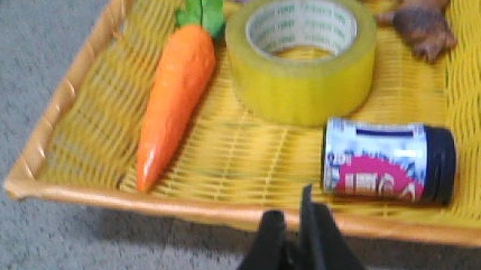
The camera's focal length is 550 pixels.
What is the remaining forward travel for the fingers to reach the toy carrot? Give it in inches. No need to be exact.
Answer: 11 in
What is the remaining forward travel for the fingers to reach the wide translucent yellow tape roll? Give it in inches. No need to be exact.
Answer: 10 in
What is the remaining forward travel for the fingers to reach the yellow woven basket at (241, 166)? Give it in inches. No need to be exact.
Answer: 10 in
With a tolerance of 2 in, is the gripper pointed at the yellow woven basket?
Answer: no
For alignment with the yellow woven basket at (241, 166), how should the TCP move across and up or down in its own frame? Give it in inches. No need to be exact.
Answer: left by 1 in, then down by 4 in
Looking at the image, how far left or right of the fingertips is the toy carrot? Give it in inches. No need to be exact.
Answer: left by 3 in
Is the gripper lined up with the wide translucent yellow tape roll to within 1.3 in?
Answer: no
